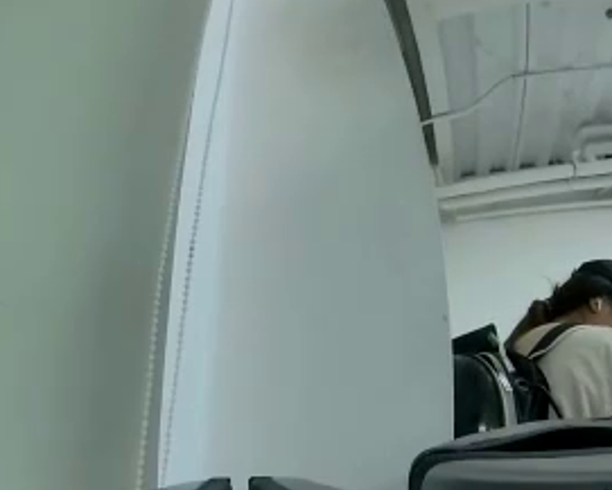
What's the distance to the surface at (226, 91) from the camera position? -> 0.349 m
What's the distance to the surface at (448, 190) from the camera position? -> 2.250 m
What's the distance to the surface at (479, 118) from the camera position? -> 2.119 m
